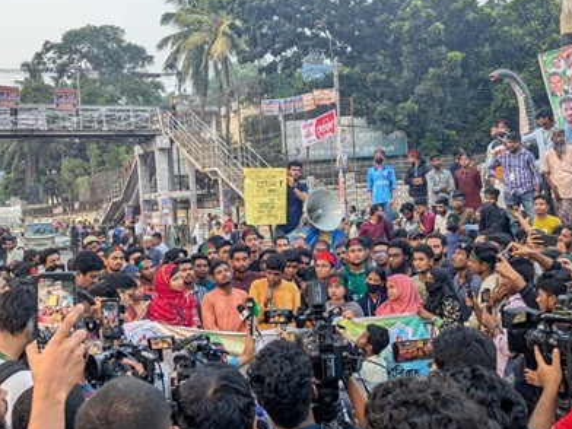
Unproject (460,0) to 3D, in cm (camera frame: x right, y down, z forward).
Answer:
(554, -680, 2467)

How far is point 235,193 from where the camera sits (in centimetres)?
2721

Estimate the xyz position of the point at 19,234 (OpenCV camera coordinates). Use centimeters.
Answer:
(-1056, 78, 3055)

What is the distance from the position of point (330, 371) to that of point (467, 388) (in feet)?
2.69

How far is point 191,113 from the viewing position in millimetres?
30052

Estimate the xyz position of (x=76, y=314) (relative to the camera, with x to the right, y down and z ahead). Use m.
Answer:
(-0.58, 0.28, 2.15)

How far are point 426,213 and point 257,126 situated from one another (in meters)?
19.6

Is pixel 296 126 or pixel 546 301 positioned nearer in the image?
pixel 546 301

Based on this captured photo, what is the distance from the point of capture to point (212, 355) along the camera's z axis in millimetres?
4055

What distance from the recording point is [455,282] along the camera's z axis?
21.8ft

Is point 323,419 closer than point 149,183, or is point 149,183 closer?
point 323,419

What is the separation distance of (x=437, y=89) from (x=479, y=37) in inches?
95.7

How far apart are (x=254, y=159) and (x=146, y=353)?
79.6ft

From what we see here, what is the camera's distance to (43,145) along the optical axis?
44.7 meters

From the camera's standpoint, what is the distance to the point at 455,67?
24.2m

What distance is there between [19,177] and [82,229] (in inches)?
795

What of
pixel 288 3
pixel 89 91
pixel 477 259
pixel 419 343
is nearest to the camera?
pixel 419 343

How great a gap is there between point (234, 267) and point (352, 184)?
1528 centimetres

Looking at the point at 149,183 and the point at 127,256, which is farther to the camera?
the point at 149,183

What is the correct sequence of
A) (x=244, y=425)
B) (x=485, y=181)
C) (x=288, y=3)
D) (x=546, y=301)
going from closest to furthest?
(x=244, y=425) < (x=546, y=301) < (x=485, y=181) < (x=288, y=3)

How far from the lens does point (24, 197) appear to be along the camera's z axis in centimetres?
4630

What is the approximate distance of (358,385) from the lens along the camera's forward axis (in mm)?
3364

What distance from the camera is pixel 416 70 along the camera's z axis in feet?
81.0
